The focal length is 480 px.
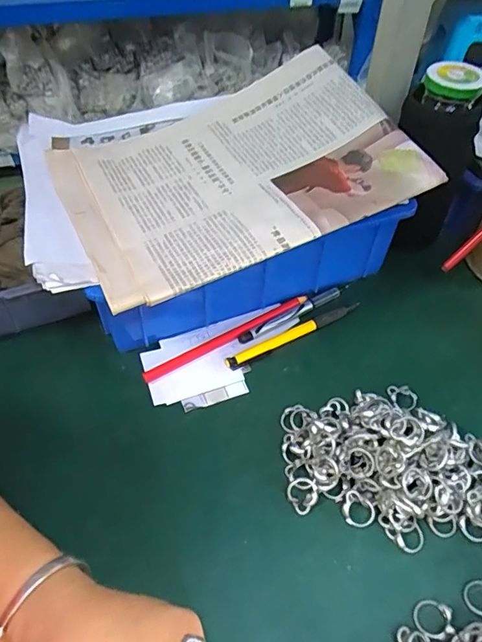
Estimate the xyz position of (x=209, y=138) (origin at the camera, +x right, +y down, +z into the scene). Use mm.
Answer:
(-28, -164, 435)

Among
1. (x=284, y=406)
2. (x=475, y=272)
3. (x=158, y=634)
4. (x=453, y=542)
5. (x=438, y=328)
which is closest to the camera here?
(x=158, y=634)

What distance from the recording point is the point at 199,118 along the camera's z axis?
456 mm

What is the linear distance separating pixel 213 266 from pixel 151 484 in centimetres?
16.1

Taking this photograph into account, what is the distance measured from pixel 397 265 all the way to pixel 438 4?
58.18 inches

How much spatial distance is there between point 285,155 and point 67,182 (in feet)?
0.624

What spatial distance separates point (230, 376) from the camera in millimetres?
400

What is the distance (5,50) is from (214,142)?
2.266 metres

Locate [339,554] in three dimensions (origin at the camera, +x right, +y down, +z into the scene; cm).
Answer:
(6.4, 15.2, 31.4)

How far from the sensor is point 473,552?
31.7 centimetres

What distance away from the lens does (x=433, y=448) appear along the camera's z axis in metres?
0.336

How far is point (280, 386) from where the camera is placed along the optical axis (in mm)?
393

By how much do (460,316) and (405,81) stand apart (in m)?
0.219

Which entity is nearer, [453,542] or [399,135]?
[453,542]

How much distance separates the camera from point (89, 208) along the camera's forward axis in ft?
1.295

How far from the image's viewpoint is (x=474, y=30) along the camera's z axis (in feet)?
5.280

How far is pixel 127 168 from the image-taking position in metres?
0.429

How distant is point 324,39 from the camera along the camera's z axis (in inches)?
69.53

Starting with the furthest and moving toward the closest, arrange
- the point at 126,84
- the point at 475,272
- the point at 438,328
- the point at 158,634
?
1. the point at 126,84
2. the point at 475,272
3. the point at 438,328
4. the point at 158,634

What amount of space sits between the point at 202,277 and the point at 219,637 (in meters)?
0.223

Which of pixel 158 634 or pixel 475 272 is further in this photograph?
pixel 475 272

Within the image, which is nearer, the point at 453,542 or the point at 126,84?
the point at 453,542

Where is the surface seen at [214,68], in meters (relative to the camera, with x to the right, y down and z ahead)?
(-0.095, -0.914, 1.745)
